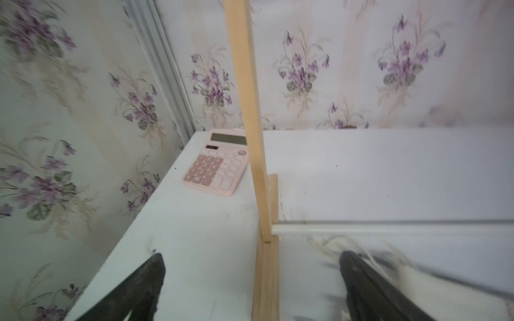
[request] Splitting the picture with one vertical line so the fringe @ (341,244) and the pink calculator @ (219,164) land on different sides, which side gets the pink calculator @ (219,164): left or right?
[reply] left
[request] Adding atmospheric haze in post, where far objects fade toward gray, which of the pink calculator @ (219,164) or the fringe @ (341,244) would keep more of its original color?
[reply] the fringe
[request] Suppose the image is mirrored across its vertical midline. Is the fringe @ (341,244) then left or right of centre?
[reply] left
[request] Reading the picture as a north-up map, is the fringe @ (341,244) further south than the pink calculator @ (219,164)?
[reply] yes
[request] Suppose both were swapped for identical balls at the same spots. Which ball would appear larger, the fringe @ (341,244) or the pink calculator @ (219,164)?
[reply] the fringe
